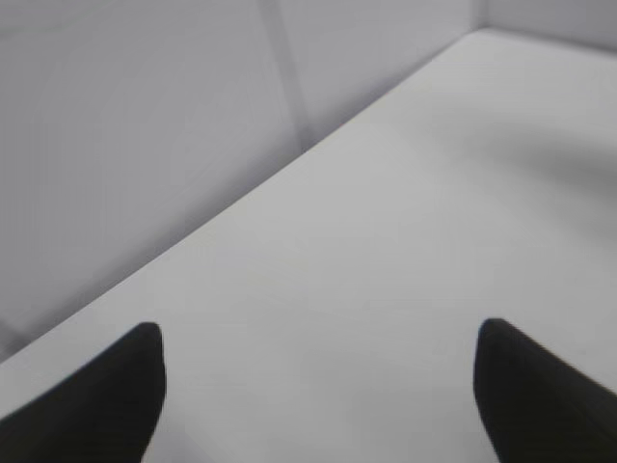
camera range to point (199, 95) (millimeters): 428
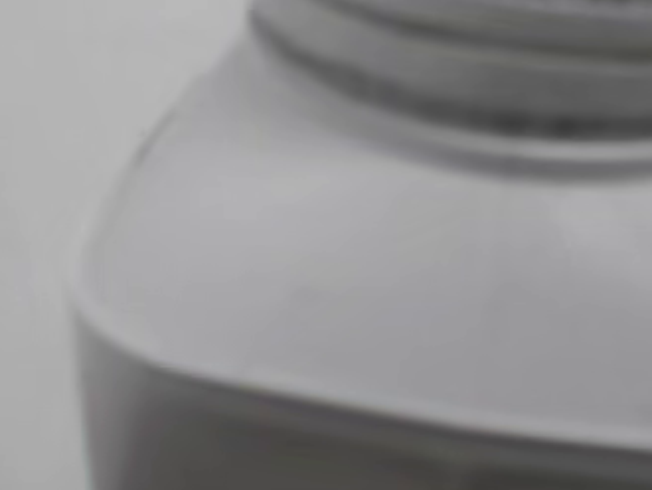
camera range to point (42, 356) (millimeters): 224
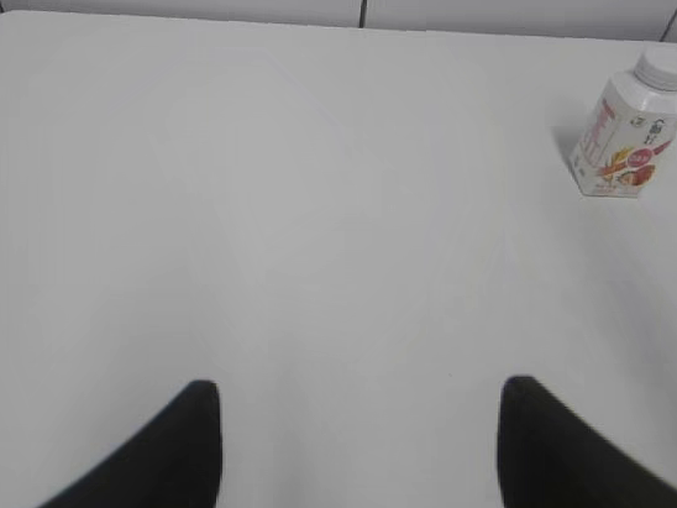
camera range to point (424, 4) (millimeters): 692
